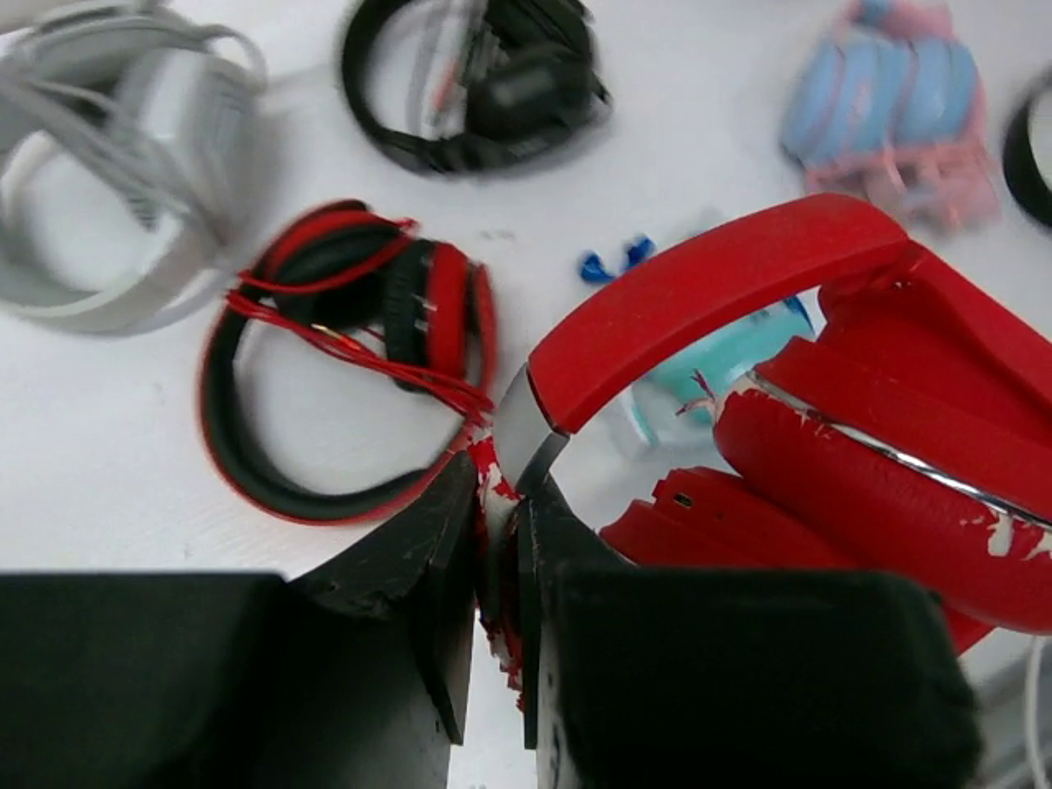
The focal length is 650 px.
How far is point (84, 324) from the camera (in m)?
0.382
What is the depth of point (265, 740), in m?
0.032
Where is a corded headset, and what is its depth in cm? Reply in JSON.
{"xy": [346, 267], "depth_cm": 34.4}
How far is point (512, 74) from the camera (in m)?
0.400
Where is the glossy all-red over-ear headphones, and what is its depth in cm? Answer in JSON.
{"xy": [890, 442], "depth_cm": 12.3}
